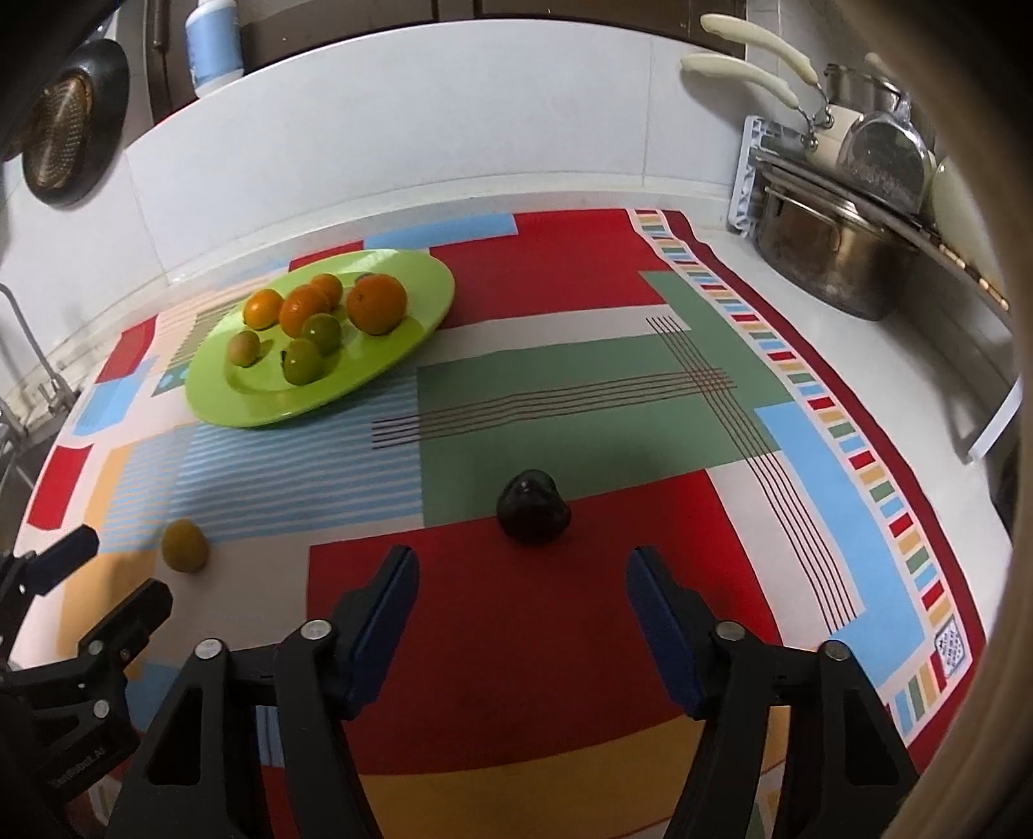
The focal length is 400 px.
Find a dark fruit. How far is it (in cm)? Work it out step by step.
Pixel: (532, 514)
Endpoints: (512, 478), (549, 541)
Apparent size = √((549 − 512)² + (541 − 478)²) = 73 px
Actual size ≈ 2.8 cm
Depth = focal length × actual size / apparent size = 400 × 2.8 / 73 = 15.3 cm
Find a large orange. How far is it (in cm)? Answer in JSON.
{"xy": [378, 301], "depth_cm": 22.4}
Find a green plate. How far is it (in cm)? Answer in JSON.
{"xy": [224, 394], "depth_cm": 20.6}
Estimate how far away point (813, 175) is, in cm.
23.9
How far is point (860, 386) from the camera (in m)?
0.220
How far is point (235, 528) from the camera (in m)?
0.159
